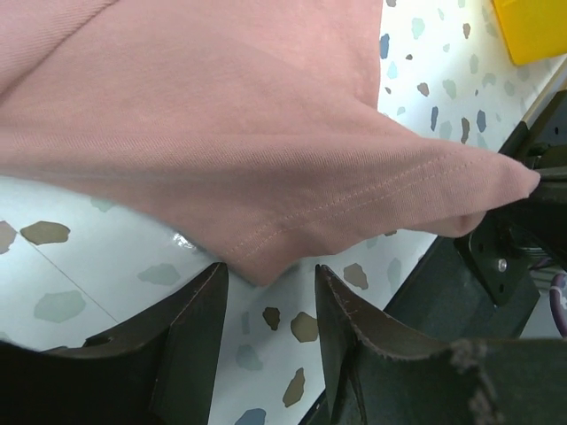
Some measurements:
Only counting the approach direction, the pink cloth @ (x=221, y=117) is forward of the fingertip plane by 0.041 meters.
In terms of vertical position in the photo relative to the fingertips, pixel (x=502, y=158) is further up.
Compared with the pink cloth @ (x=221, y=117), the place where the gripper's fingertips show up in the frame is lower.
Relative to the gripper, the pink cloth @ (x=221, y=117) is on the left.
